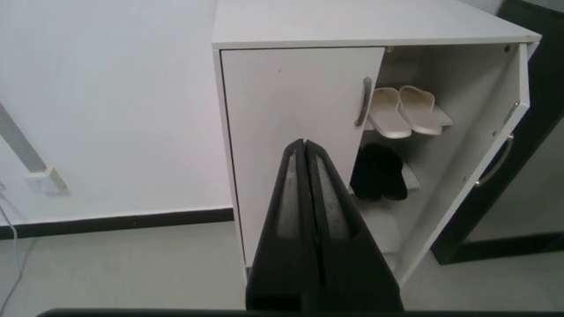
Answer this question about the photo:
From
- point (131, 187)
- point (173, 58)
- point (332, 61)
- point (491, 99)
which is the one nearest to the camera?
point (332, 61)

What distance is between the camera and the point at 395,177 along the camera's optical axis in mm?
770

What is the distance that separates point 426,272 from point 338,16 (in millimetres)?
880

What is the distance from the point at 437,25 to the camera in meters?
0.46

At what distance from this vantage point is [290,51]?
0.40 m

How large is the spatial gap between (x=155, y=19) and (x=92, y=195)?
604 mm

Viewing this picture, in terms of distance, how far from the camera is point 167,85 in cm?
69.8

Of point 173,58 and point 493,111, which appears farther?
point 173,58

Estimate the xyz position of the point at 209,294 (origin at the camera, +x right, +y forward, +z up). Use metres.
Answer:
(-0.219, 0.881, -0.413)

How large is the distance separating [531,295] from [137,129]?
1317 millimetres

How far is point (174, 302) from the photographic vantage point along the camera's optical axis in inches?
33.81

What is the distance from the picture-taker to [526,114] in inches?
24.55

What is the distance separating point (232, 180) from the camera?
540mm

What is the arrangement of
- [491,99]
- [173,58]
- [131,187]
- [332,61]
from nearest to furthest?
1. [332,61]
2. [491,99]
3. [173,58]
4. [131,187]

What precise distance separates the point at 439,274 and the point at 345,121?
0.76 m

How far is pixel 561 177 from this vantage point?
717 millimetres

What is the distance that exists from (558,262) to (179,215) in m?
1.34

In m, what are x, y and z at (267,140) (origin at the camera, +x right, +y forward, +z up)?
(-0.023, 0.498, 0.035)

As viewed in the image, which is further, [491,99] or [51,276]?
[51,276]

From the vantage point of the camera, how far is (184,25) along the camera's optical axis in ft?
2.03

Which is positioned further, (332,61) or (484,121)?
(484,121)

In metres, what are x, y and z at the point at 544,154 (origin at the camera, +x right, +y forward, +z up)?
(0.582, 0.629, 0.012)

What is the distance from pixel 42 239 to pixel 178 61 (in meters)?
0.83
